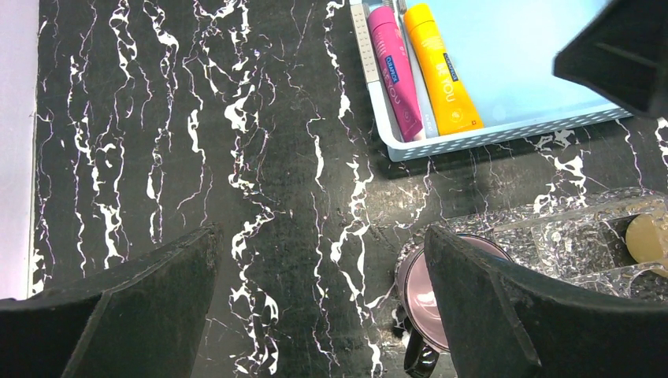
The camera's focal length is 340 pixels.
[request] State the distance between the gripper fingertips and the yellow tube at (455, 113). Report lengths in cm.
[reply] Approximately 26.8 centimeters.
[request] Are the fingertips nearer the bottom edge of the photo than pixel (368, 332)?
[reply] No.
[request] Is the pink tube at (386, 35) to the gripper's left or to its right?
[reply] Right.
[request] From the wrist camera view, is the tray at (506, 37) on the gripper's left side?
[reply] No.
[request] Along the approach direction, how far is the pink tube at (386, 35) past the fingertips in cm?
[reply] Approximately 27.5 centimeters.
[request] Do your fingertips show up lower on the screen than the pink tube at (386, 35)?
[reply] Yes.
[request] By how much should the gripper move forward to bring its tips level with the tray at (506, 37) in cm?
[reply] Approximately 29.0 centimeters.
